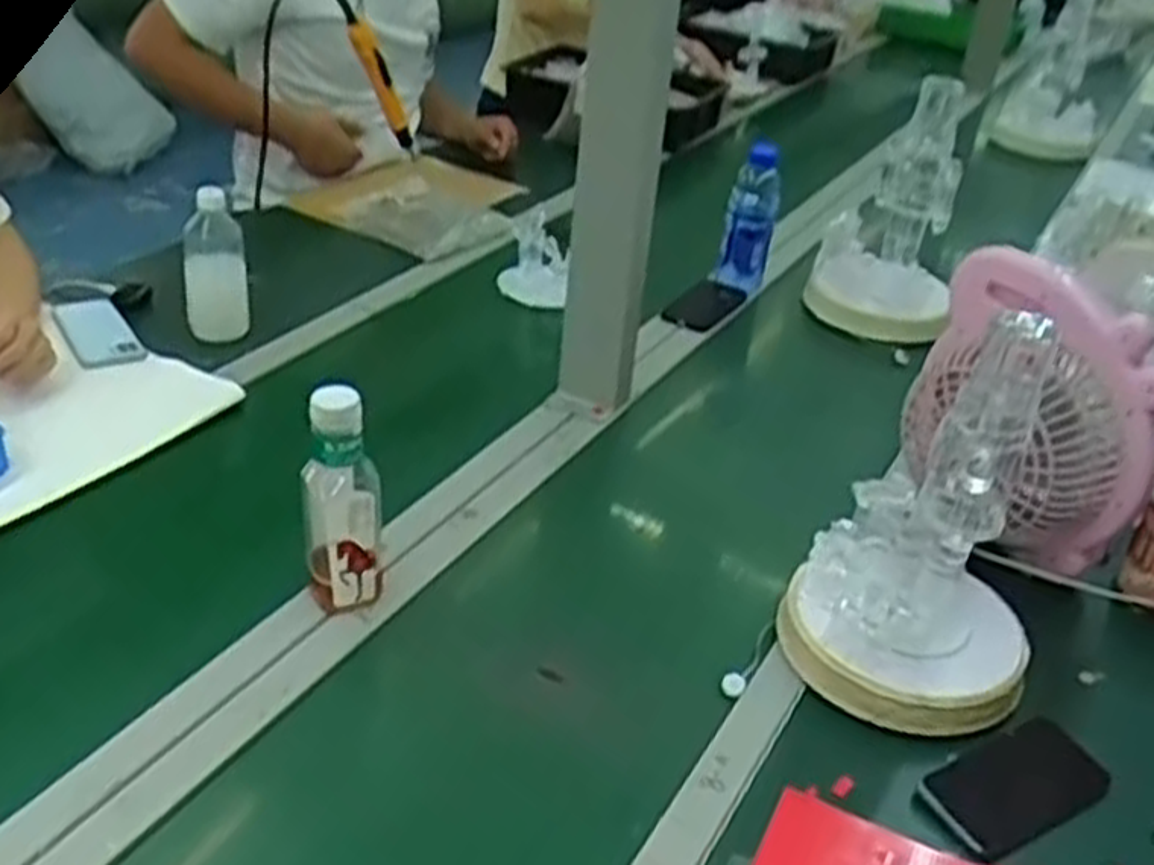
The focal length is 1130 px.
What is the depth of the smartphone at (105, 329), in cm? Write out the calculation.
Edge pixels: (52, 306), (146, 356)
Physical size across the line of sight ≈ 13.2 cm
Apparent size = √((146 - 52)² + (356 - 306)²) = 106 px
Depth = focal length × physical size / apparent size = 1130 × 13.2 / 106 = 140.7 cm
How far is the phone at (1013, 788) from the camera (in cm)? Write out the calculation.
Edge pixels: (946, 826), (1080, 746)
Physical size across the line of sight ≈ 12.4 cm
Apparent size = √((1080 - 946)² + (826 - 746)²) = 156 px
Depth = focal length × physical size / apparent size = 1130 × 12.4 / 156 = 89.8 cm
